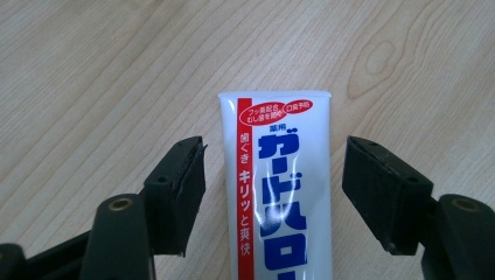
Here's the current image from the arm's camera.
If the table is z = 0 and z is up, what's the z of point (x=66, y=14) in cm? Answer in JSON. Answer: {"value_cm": 0.0}
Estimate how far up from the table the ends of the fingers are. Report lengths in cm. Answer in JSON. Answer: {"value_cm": 2.7}
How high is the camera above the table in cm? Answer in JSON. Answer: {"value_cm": 14.0}
